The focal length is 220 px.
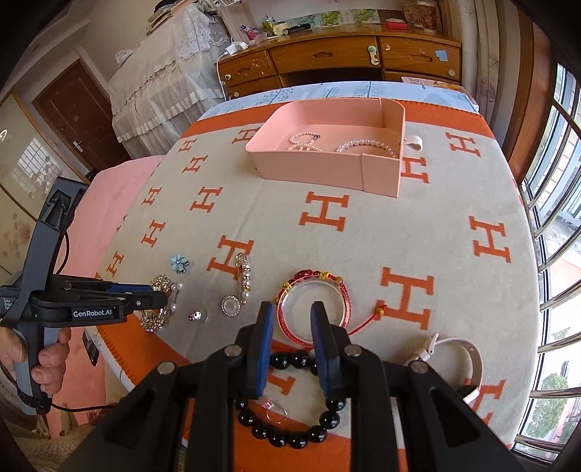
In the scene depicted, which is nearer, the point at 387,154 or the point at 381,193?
the point at 381,193

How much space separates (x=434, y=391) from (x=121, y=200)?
1.054 metres

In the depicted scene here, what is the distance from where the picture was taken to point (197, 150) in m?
0.385

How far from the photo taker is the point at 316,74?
80.7 centimetres

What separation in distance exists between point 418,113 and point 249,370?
0.381 meters

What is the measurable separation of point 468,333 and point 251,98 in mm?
606

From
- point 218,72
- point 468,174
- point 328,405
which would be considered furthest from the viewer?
point 218,72

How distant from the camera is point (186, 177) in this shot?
0.345m

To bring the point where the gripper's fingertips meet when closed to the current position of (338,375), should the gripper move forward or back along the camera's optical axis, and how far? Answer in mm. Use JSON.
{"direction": "back", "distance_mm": 61}

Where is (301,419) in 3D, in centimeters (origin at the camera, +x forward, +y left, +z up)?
(13.3, -0.8, -13.0)

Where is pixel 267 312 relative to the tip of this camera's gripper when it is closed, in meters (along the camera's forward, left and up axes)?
(-0.028, 0.013, 0.007)

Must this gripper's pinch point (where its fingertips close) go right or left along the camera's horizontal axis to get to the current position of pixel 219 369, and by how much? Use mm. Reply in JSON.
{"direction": "left", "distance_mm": 26}

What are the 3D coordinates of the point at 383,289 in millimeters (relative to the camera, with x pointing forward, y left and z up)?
(165, -74, -32)

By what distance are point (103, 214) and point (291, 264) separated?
1.070 meters

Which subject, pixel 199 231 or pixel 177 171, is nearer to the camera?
pixel 199 231

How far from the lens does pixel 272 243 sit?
21.8 centimetres

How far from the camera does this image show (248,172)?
11.35 inches

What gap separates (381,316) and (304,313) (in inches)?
2.43

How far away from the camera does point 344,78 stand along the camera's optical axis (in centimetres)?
76.5

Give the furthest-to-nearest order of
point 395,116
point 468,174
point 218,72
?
point 218,72 → point 395,116 → point 468,174

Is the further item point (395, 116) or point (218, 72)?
point (218, 72)

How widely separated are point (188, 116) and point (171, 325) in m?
1.409

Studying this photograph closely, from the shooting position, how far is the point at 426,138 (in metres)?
0.226

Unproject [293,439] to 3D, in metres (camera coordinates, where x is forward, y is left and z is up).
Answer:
(0.117, -0.001, -0.138)

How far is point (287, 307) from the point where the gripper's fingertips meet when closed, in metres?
0.055

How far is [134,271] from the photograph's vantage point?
275 millimetres

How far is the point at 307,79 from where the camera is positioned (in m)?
0.855
